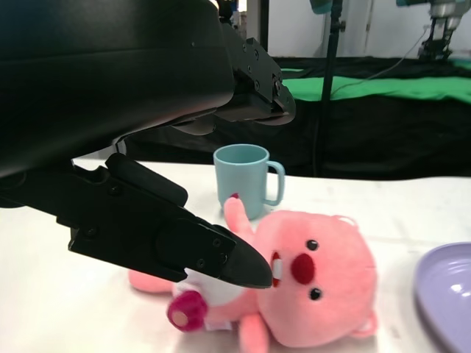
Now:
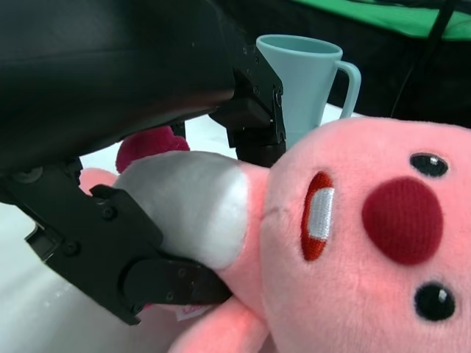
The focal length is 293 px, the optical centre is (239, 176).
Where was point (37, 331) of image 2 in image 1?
out of view
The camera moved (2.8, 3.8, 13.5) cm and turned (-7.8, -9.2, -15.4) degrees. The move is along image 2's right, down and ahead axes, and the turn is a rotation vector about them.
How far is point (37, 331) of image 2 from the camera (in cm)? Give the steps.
Same point in image 1: out of view, so can't triangulate
Depth ≈ 13.7 cm
